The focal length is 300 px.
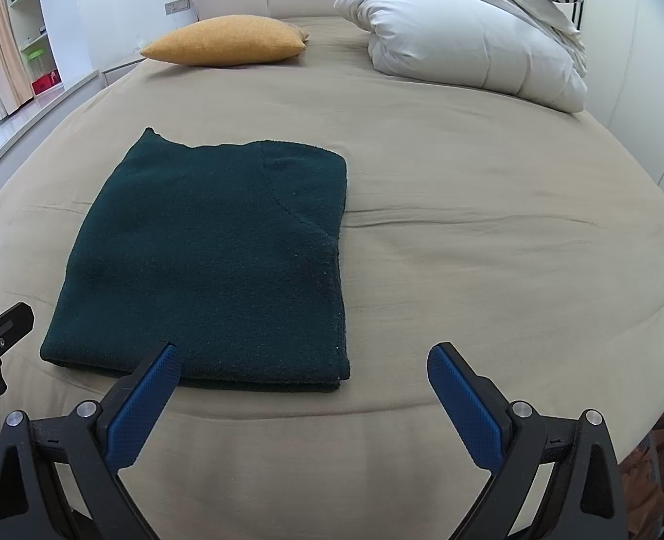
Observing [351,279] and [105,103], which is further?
[105,103]

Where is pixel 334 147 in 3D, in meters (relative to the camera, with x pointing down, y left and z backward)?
(-0.120, -0.004, -0.278)

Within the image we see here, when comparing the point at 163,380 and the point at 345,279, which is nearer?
the point at 163,380

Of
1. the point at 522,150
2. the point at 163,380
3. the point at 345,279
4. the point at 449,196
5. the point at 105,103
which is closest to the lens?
the point at 163,380

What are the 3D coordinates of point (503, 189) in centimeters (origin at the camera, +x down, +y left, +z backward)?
(-7.8, -17.3, -25.7)

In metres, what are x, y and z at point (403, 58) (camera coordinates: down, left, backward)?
(-0.383, -0.141, -0.441)

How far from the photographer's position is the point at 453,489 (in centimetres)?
10.9

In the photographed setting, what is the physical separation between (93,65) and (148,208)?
2.162m

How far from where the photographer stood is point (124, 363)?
12.9 cm

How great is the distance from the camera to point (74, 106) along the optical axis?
961 mm

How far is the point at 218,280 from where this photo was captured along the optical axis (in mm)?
167

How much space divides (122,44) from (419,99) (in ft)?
6.421

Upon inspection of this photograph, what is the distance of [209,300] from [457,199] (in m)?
0.210

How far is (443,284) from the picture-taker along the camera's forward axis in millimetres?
183

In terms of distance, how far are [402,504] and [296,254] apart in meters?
0.152

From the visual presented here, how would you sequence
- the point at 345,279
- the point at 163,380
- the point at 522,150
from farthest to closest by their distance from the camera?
the point at 522,150 > the point at 345,279 > the point at 163,380

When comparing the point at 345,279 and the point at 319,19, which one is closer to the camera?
the point at 345,279

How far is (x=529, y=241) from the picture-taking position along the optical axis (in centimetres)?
21.4

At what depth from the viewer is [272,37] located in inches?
18.43

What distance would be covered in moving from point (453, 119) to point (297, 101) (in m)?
0.216

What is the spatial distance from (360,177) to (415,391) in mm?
177

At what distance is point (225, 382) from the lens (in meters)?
0.138

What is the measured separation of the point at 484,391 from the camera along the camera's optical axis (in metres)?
0.078
